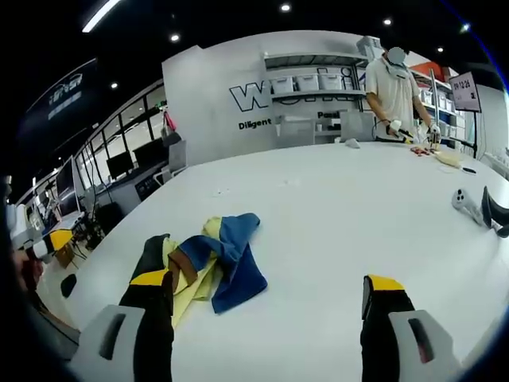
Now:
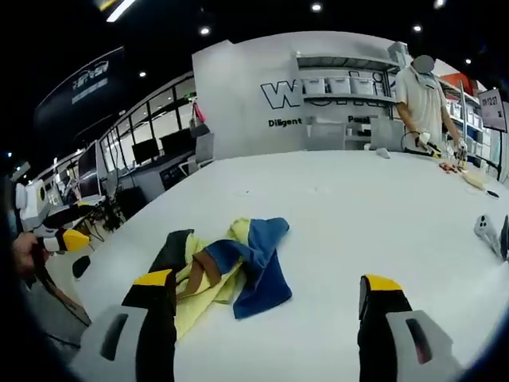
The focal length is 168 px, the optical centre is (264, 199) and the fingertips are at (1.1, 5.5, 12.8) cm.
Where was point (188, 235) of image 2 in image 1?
[164, 239]
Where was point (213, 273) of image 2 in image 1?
[189, 271]
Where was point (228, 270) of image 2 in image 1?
[202, 266]
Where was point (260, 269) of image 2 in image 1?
[233, 262]
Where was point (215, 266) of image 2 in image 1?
[189, 264]
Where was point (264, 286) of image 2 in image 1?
[239, 279]
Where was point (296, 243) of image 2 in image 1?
[268, 236]
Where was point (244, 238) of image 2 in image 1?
[216, 234]
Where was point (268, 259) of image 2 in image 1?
[241, 253]
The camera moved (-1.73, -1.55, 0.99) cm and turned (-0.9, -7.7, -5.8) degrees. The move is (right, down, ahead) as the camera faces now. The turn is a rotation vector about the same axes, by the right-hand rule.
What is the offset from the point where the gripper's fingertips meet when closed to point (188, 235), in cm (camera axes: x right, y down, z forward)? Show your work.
In image 1: (164, 239)
Lens distortion: too large to triangulate
Depth ≈ 32.0 cm
Right of the camera ≈ -15.7 cm
Down from the camera ≈ 7.5 cm
Offset = (right, down, depth) - fingertips = (-15.7, 7.5, 32.0) - (1.1, 5.5, 12.8) = (-16.8, 2.0, 19.2) cm
Between the fingers? no
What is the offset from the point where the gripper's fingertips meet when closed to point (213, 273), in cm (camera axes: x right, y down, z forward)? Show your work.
In image 1: (189, 271)
Lens distortion: too large to triangulate
Depth ≈ 21.6 cm
Right of the camera ≈ -7.3 cm
Down from the camera ≈ 10.6 cm
Offset = (right, down, depth) - fingertips = (-7.3, 10.6, 21.6) - (1.1, 5.5, 12.8) = (-8.4, 5.1, 8.8) cm
Between the fingers? no
